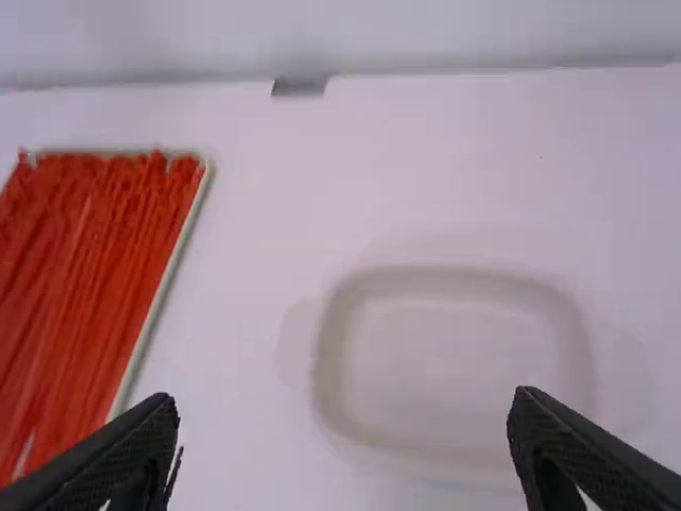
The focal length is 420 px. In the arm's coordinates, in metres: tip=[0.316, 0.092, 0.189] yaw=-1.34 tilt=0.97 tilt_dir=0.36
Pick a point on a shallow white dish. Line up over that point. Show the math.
Shallow white dish: at (453, 357)
Where the gripper would land: (406, 462)
Gap right in the image: about 0.041 m
Gap up in the image: about 0.070 m
Image right, in the arm's axes = (cos(yaw), sin(yaw)) = (cos(-1.34), sin(-1.34)) = (0.229, -0.973)
Image up, in the arm's axes = (-sin(yaw), cos(yaw)) = (0.973, 0.229)
Move = gap right * image right + gap up * image up = 0.041 * (0.229, -0.973) + 0.070 * (0.973, 0.229) = (0.077, -0.024) m
Target = tip + move = (0.316, 0.092) + (0.077, -0.024) = (0.393, 0.068) m
Distance to move = sqrt(0.077^2 + (-0.024)^2) = 0.081 m
Lined up already (within 0.02 m)? 0.081 >= 0.02, so no
